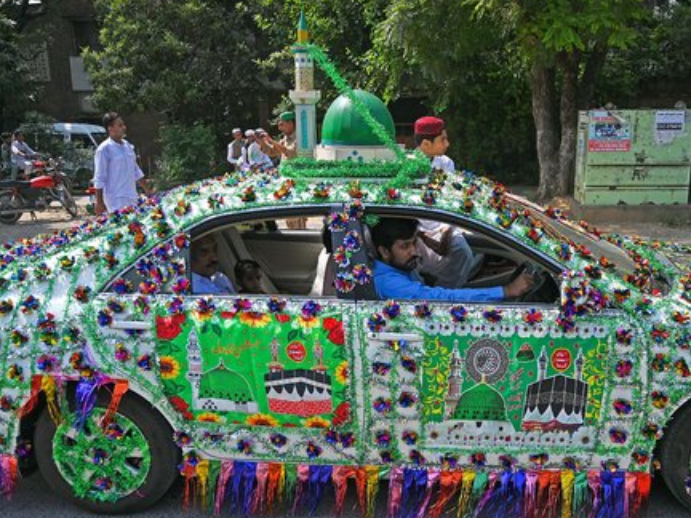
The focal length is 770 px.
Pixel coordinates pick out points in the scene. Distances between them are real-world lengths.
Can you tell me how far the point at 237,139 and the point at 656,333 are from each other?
46.0 feet

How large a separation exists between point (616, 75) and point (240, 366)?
1626cm

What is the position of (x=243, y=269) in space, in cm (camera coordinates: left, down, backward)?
(55, 6, -425)

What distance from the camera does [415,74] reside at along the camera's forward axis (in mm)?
15582

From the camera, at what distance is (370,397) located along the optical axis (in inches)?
135

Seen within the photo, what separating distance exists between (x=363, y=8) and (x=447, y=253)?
13493mm

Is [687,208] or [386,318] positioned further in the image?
[687,208]

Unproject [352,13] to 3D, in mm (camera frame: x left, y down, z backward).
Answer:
(-182, -5536, -17666)

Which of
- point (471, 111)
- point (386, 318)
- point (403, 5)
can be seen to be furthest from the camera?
point (471, 111)

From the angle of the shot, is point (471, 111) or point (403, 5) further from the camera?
point (471, 111)

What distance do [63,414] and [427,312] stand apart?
177 cm

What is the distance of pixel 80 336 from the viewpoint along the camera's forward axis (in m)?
3.59

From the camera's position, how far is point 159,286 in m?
3.61

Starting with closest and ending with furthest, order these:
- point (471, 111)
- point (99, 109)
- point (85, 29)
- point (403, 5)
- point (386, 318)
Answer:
point (386, 318), point (403, 5), point (471, 111), point (99, 109), point (85, 29)

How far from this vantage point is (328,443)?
11.5 ft

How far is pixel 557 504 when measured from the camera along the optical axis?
3629 millimetres

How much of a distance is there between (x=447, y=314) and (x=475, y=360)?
24 centimetres

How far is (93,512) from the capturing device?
149 inches

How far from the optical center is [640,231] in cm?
1185

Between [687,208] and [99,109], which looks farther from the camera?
[99,109]

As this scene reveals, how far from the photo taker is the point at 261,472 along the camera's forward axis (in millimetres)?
3613

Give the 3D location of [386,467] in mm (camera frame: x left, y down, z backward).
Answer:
(-188, 963, -3508)

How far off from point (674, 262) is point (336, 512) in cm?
222
